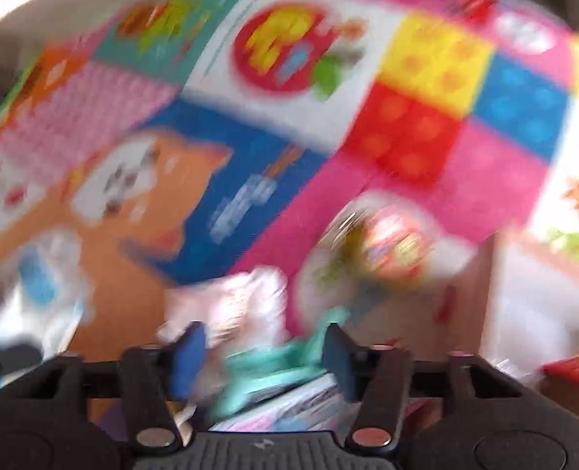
Determine whether the spot at (423, 196) or the spot at (330, 412) is closer to the camera.
the spot at (330, 412)
Depth estimate for the spot at (363, 120), please.
roughly 33.9 cm
How long would a straight line from the spot at (423, 196) to the spot at (362, 213) be?
roughly 6.8 cm
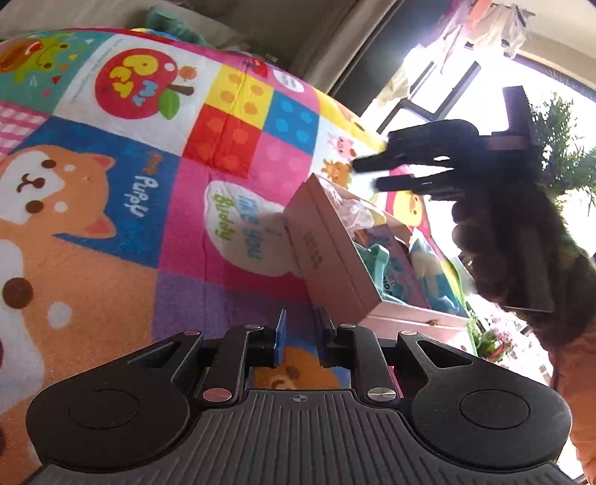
Determine whether the spot at (248, 137) or the spot at (439, 335) is closer to the camera.
the spot at (439, 335)
Depth estimate for the spot at (481, 382), please.
roughly 5.7 cm
How long would a straight line from the spot at (209, 243) to the spot at (74, 342) be?
roughly 14.9 cm
